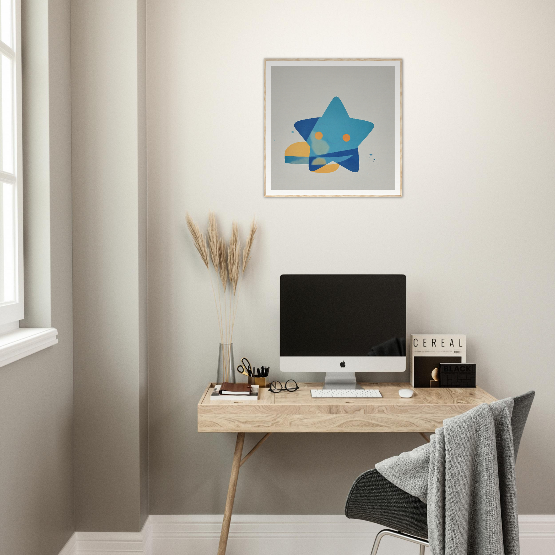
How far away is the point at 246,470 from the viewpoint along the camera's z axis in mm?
2189

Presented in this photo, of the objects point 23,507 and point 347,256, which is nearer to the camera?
point 23,507

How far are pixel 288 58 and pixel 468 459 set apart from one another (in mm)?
1803

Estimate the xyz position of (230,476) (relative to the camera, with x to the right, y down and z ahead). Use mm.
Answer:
(-206, 876, 2031)

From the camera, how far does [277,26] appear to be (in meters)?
2.13

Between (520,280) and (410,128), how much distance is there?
88 centimetres

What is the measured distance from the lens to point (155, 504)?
2188 millimetres

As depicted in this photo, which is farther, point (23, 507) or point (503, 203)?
point (503, 203)

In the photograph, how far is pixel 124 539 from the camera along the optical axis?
2.03m

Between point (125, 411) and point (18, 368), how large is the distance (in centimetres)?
57

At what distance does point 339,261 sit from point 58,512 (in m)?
1.59

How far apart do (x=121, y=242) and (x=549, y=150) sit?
78.3 inches

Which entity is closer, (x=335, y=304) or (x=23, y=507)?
(x=23, y=507)

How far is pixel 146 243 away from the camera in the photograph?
2160 millimetres

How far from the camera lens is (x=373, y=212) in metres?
2.15

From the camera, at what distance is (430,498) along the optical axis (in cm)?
131

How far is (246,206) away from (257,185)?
4.4 inches

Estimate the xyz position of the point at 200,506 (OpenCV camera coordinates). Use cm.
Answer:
(-37, 108, 219)

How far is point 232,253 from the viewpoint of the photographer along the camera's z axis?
2.08m

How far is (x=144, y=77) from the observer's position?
6.95ft

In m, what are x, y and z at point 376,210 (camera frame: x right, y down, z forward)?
(0.46, -0.31, 2.15)
